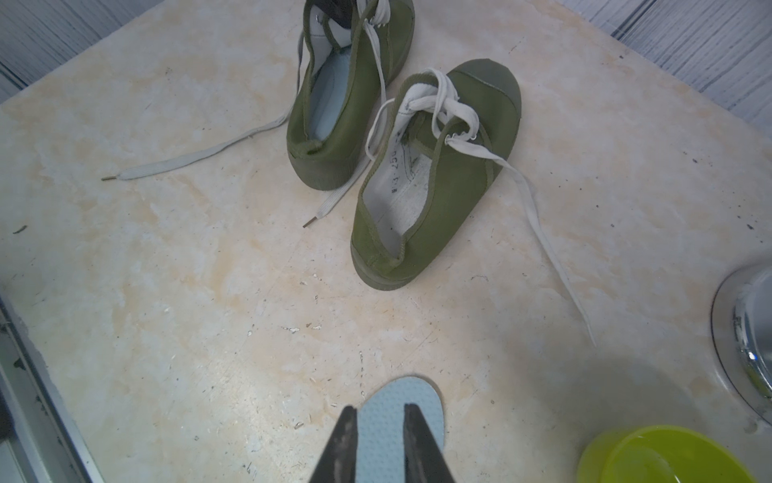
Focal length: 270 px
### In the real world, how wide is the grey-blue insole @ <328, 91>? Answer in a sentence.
The breadth of the grey-blue insole @ <328, 91> is about 3.4 centimetres.

